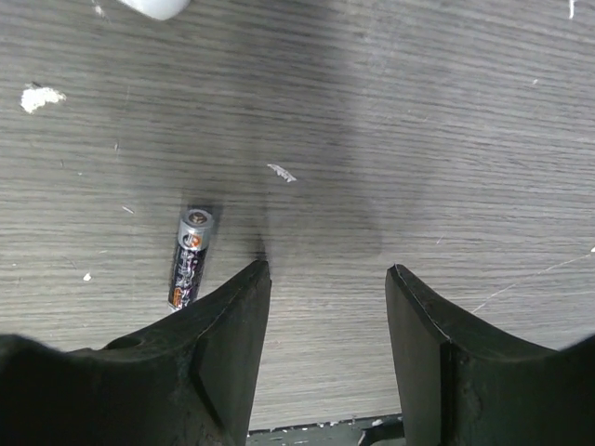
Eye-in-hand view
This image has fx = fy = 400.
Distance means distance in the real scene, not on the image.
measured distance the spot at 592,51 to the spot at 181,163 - 130 mm
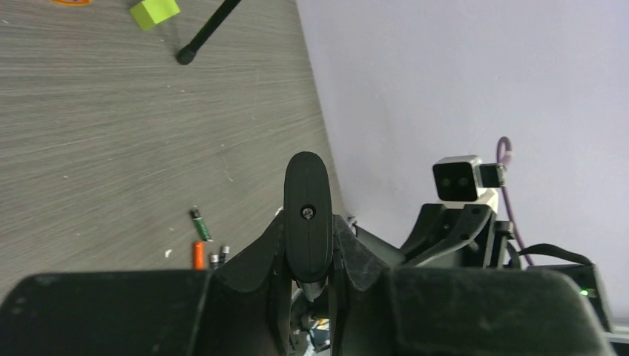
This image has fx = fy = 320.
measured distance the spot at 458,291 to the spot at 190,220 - 406 mm
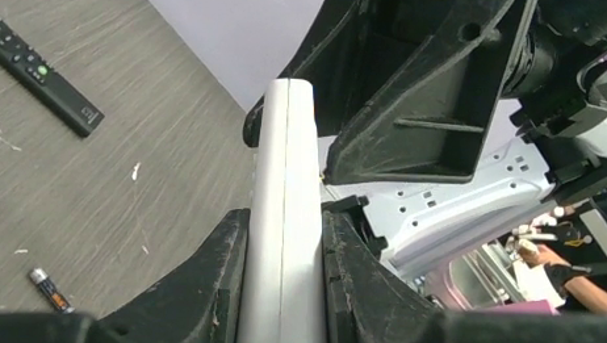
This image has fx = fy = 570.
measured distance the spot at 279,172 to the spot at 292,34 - 701 mm
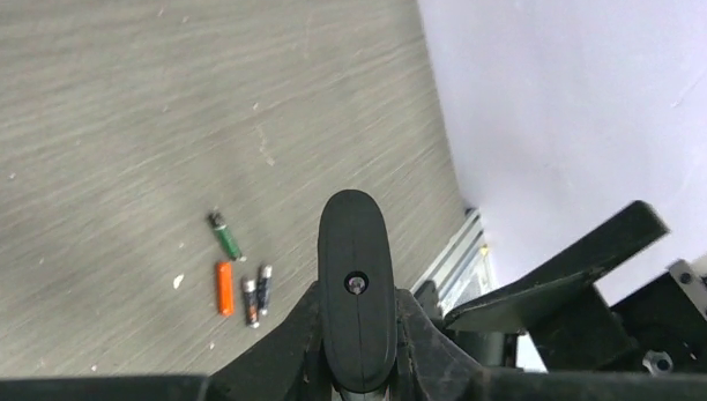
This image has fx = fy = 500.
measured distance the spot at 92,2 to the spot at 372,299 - 340 mm
